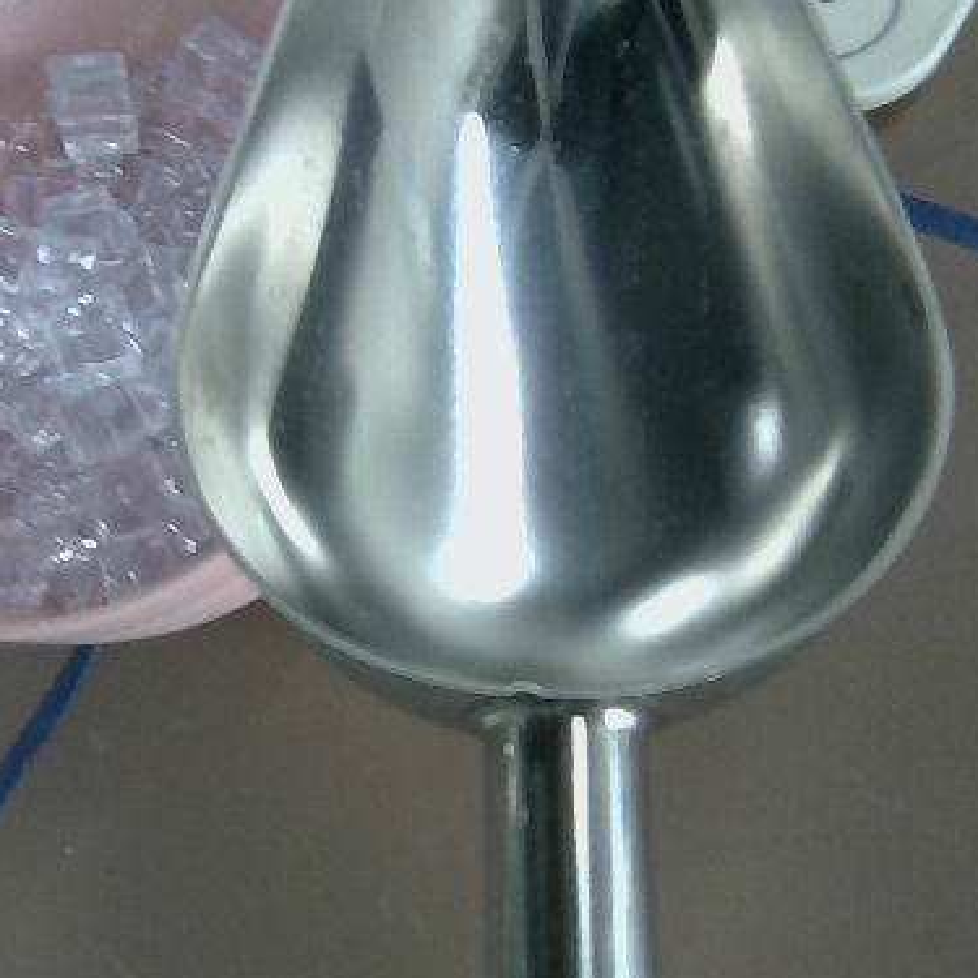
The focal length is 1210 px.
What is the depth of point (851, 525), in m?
0.150
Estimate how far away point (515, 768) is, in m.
0.114
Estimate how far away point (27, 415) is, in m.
0.350
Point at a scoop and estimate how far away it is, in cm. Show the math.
Position in the image: (567, 371)
Opposite edges: (256, 578), (872, 578)
Size in pixels = 872 - 256 = 616 px
Real size: about 7.6 cm
Distance = focal length * real size / size in pixels = 1210 * 7.6 / 616 = 14.9 cm
